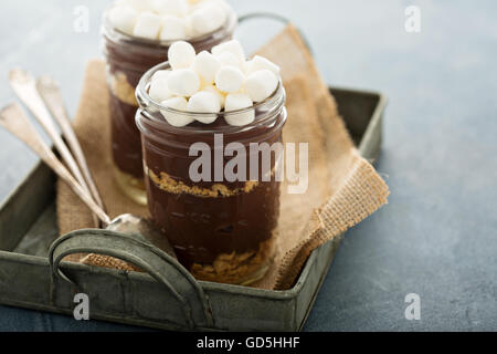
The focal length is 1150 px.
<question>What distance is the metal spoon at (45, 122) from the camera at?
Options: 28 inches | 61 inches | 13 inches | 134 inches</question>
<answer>28 inches</answer>
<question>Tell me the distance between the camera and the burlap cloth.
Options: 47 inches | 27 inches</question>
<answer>27 inches</answer>
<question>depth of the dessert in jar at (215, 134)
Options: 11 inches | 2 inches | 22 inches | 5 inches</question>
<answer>22 inches</answer>
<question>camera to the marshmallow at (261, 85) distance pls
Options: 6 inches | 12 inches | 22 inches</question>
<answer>22 inches</answer>
